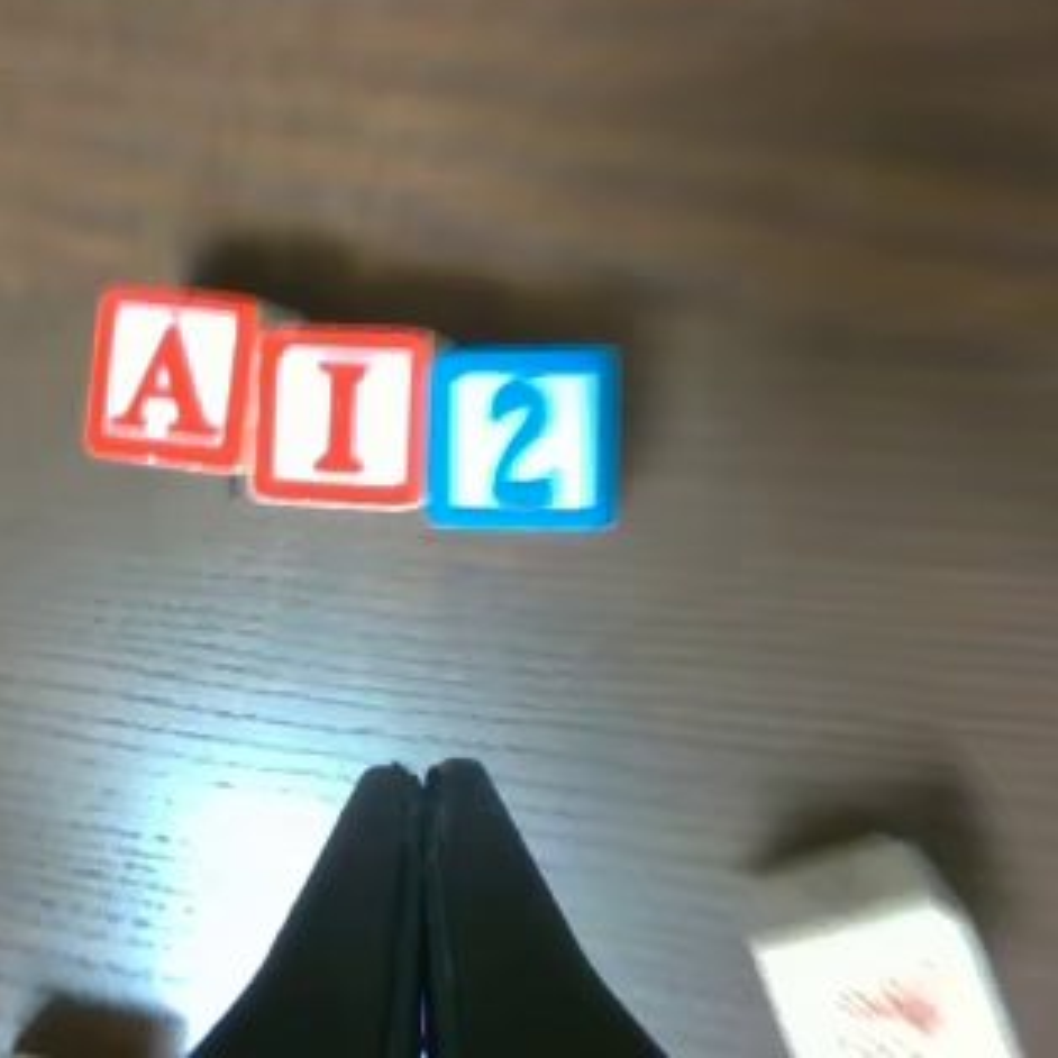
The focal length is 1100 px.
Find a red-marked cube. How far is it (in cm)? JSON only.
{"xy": [173, 335], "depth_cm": 19.3}
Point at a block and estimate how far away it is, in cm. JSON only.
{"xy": [527, 399], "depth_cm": 18.0}
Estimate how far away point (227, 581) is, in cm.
22.2
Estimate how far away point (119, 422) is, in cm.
19.5
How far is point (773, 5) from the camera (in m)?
0.204
